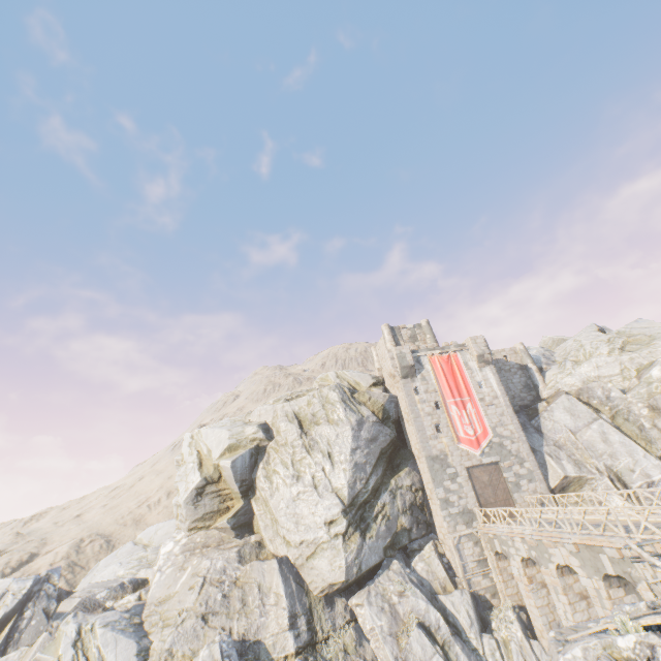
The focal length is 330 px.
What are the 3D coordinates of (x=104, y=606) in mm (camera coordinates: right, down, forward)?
(-14542, 17803, 21297)

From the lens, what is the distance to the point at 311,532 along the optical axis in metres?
22.8

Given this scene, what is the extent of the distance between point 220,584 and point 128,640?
204 inches

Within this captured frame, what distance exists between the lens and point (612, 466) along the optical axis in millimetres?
25672

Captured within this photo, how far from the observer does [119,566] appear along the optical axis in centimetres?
2780

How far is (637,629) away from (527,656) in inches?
736

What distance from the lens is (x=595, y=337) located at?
34.4m

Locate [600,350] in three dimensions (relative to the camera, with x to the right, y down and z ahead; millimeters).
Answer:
(25831, 1926, 31609)

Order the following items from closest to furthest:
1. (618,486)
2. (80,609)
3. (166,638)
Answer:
(166,638), (80,609), (618,486)

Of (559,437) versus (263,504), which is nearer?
(263,504)

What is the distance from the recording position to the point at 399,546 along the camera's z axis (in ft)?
78.1

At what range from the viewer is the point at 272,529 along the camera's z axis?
2430cm

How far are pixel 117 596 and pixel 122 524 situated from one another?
2725 centimetres

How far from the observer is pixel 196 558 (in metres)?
23.5

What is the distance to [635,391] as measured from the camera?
28.3 meters

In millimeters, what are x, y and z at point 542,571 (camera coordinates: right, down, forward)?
(11700, 13294, 18219)

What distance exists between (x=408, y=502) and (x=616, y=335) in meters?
27.6

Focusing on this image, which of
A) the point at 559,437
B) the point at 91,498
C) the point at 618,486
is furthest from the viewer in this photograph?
the point at 91,498

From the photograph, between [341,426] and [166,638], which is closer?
[166,638]

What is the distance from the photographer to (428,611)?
19.9 meters

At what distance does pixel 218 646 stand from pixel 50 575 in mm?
14360

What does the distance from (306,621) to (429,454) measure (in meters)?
13.5
